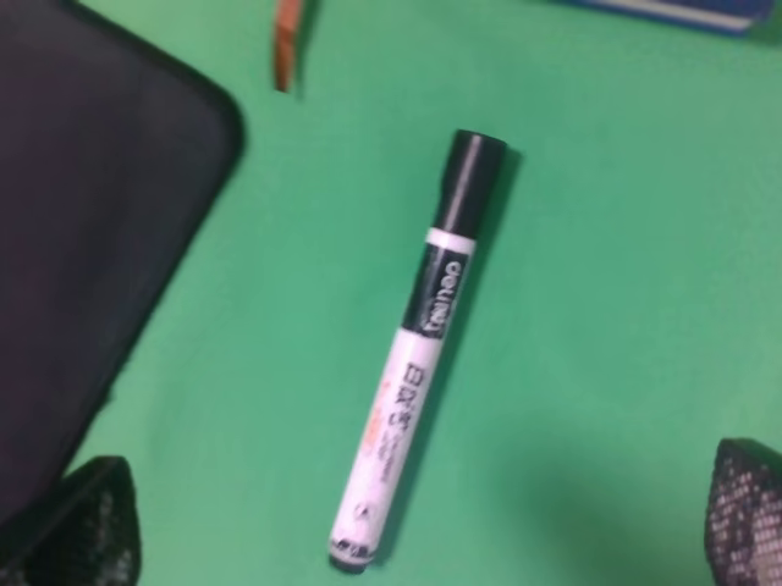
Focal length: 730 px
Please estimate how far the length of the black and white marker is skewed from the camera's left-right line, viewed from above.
approximately 73 deg
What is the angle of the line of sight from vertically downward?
approximately 7 deg
